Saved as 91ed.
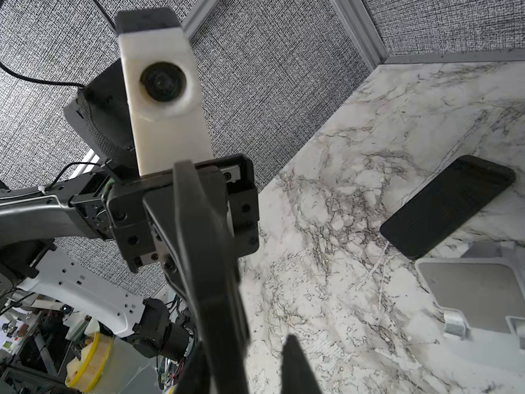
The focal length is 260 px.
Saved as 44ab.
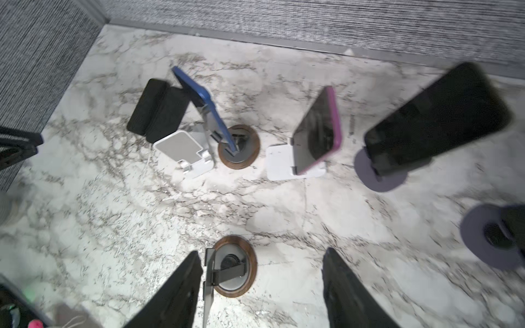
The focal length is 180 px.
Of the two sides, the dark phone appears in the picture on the right.
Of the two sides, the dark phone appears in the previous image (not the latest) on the right.
